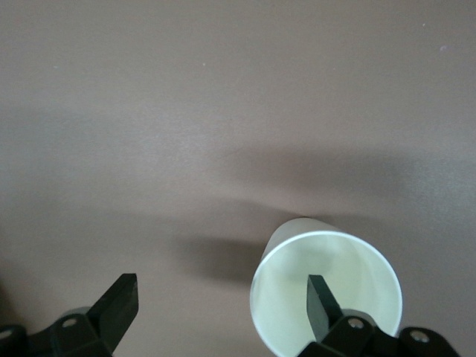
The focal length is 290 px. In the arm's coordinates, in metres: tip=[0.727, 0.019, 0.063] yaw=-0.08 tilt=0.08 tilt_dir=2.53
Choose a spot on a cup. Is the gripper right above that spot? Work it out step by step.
Cup: pixel (306, 245)
Going straight down, the gripper lands at: (233, 254)
Error right in the picture ≈ 0.059 m
Error up in the picture ≈ 0.008 m
Picture right, in the arm's axes = (cos(yaw), sin(yaw)) = (cos(-0.08), sin(-0.08)) = (0.997, -0.080)
Picture up, in the arm's axes = (-sin(yaw), cos(yaw)) = (0.080, 0.997)
Move = error right × picture right + error up × picture up = 0.059 × (0.997, -0.080) + 0.008 × (0.080, 0.997) = (0.059, 0.003) m
New position = tip + move = (0.727, 0.019) + (0.059, 0.003) = (0.786, 0.022) m
Length of the move = √(0.059² + 0.003²) = 0.059 m
Lined up (within 0.02 m)? 0.059 ≥ 0.02, so no
